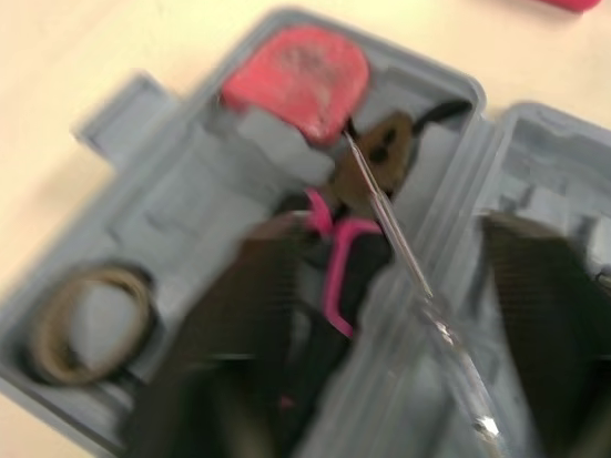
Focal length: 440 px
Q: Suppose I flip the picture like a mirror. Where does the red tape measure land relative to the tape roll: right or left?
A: left
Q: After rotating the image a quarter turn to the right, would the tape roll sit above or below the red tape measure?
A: above
